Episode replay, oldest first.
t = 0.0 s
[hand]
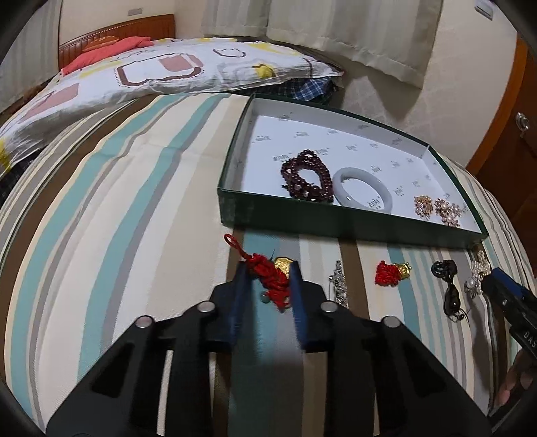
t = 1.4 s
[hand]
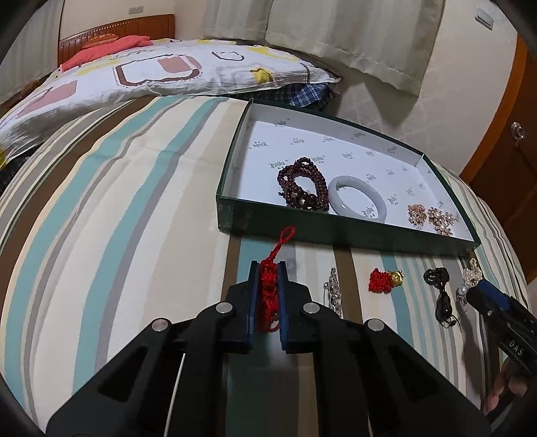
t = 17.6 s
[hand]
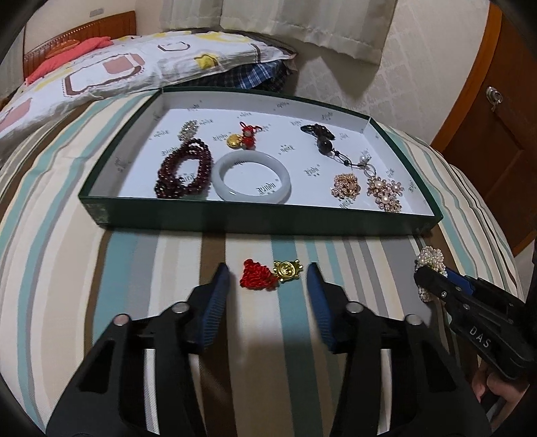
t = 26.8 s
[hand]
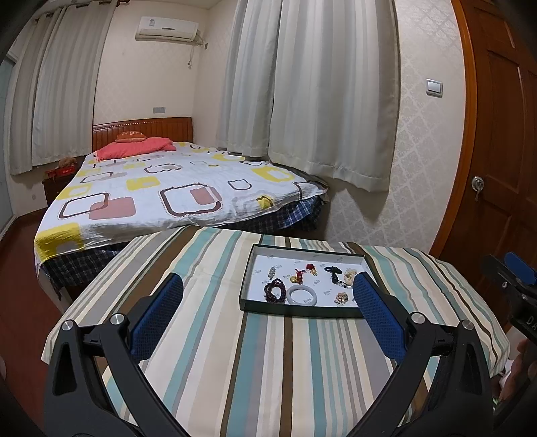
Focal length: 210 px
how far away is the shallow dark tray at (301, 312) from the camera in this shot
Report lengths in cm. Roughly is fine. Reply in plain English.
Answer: The shallow dark tray at (301, 312) appears at a camera distance of 38cm.
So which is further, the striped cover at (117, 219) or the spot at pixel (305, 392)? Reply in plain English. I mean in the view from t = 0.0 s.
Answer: Of the striped cover at (117, 219) and the spot at pixel (305, 392), the camera is farther from the striped cover at (117, 219).
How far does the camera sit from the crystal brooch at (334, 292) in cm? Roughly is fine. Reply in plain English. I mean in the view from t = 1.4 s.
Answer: The distance from the camera to the crystal brooch at (334, 292) comes out to 14cm.
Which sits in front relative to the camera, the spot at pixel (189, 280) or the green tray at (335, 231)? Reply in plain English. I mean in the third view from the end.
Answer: Of the spot at pixel (189, 280) and the green tray at (335, 231), the camera is closer to the spot at pixel (189, 280).
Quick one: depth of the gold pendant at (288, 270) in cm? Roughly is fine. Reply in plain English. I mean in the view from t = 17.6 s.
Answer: The camera is separated from the gold pendant at (288, 270) by 13cm.
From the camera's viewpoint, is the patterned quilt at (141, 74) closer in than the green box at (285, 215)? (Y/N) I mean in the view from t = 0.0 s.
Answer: N.
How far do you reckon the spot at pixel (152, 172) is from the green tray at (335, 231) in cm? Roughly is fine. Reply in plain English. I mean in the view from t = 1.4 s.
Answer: The green tray at (335, 231) lies at a distance from the spot at pixel (152, 172) of about 17cm.
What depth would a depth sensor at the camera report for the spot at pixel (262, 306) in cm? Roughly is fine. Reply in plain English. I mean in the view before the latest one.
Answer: The range from the camera to the spot at pixel (262, 306) is 12cm.
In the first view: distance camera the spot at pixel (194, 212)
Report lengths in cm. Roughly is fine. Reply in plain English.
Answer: The distance between the lens and the spot at pixel (194, 212) is 15cm.
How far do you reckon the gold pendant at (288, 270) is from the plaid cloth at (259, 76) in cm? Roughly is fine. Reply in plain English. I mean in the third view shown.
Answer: In the real scene, the gold pendant at (288, 270) and the plaid cloth at (259, 76) are separated by 77cm, point to point.
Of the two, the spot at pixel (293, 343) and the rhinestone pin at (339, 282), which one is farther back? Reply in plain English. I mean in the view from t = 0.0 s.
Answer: For the spot at pixel (293, 343) versus the rhinestone pin at (339, 282), the deeper object is the rhinestone pin at (339, 282).
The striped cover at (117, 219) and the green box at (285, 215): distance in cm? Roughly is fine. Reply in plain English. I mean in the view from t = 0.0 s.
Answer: A string stretched from the striped cover at (117, 219) to the green box at (285, 215) would measure 13cm.
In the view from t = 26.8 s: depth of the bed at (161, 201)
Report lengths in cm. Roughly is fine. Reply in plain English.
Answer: Seen from the camera, the bed at (161, 201) lies at a depth of 76cm.
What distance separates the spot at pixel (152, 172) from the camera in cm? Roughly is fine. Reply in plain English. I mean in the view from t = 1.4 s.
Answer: From where the picture was taken, the spot at pixel (152, 172) is about 18cm away.
